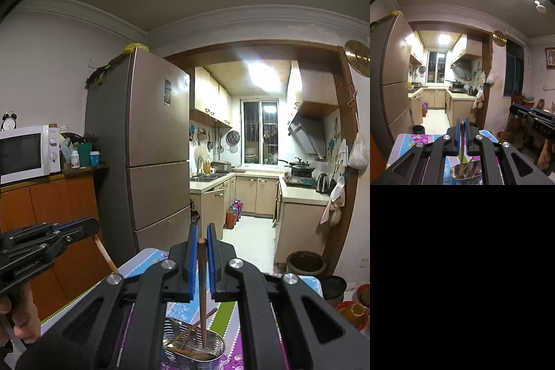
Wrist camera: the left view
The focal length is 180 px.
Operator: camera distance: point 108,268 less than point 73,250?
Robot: No
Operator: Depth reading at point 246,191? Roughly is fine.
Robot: It's roughly 2.93 m from the lens.
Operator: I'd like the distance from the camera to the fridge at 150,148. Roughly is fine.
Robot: Somewhere near 0.96 m.
